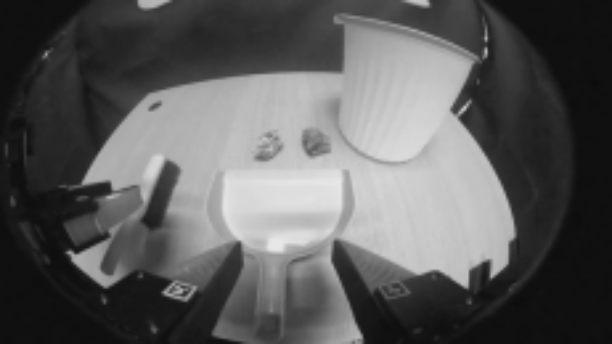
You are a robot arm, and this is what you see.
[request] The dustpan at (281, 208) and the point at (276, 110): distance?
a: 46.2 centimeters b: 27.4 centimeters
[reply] b: 27.4 centimeters
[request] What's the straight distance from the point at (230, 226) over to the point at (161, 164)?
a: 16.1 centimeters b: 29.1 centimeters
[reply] a: 16.1 centimeters
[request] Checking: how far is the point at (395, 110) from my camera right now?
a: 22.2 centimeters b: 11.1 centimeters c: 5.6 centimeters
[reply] a: 22.2 centimeters
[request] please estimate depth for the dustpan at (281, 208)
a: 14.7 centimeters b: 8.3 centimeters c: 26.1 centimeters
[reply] c: 26.1 centimeters
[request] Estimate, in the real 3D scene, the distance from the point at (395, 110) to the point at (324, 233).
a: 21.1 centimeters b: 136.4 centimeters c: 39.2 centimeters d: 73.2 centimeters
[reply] a: 21.1 centimeters
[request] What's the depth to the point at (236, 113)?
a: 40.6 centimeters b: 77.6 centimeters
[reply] a: 40.6 centimeters
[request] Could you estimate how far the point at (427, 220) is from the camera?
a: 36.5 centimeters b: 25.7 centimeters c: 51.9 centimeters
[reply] b: 25.7 centimeters
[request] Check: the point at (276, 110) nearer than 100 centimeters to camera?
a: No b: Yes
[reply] b: Yes
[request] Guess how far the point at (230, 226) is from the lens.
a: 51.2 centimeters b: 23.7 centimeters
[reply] b: 23.7 centimeters
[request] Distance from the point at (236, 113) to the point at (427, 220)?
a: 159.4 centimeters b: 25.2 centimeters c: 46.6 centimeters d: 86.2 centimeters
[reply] c: 46.6 centimeters
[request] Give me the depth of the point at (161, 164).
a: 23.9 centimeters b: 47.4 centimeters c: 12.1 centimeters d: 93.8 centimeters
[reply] a: 23.9 centimeters
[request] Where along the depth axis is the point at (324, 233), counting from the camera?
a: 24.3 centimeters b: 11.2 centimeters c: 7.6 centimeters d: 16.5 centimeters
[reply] a: 24.3 centimeters
